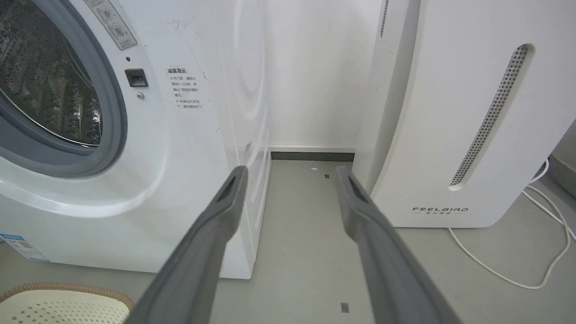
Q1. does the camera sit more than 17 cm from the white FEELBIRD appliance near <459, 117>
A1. yes

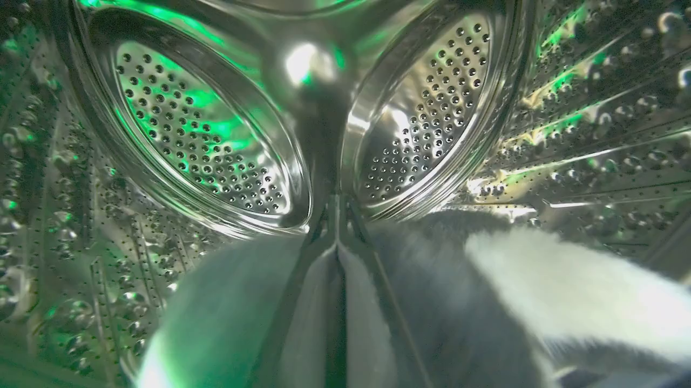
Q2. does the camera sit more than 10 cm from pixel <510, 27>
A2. yes

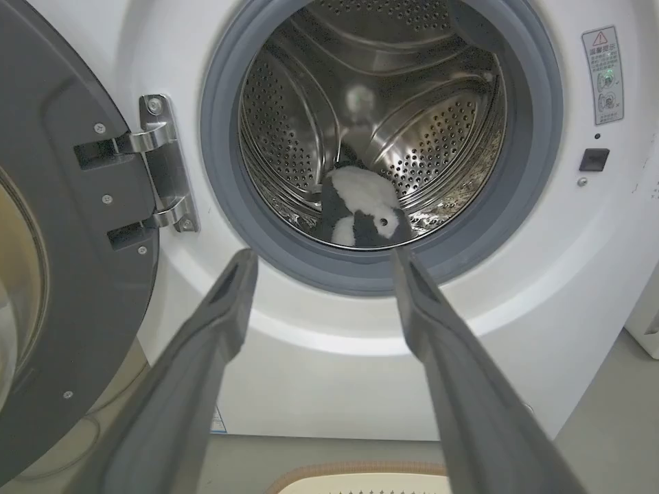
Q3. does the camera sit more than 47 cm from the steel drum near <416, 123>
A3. yes

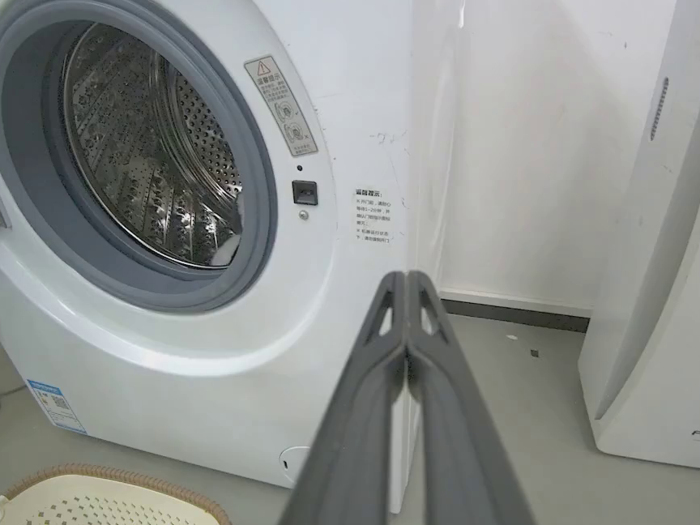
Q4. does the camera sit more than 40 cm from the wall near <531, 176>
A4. yes

